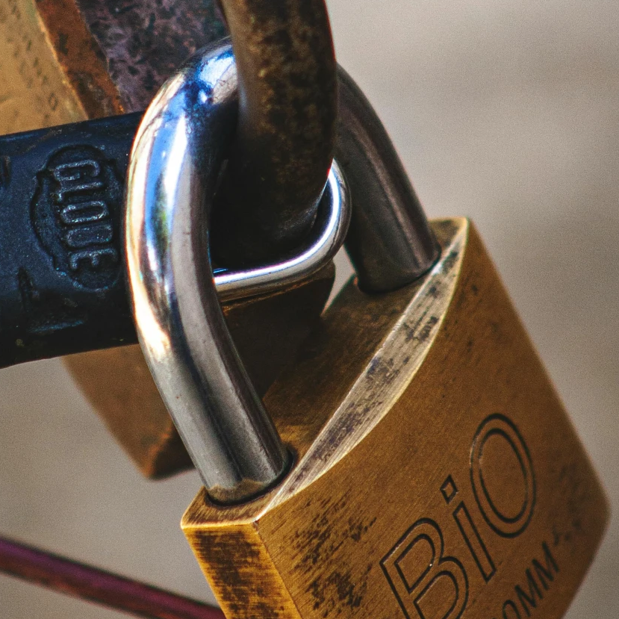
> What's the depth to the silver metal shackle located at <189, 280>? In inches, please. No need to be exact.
7 in
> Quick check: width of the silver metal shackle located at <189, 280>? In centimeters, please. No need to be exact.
3 cm
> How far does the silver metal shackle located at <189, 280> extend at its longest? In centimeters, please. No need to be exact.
5 cm
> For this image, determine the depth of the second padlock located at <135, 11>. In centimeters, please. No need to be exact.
23 cm
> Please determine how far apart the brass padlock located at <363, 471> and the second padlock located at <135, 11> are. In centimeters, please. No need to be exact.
6 cm
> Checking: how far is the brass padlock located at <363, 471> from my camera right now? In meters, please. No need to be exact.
0.20 m
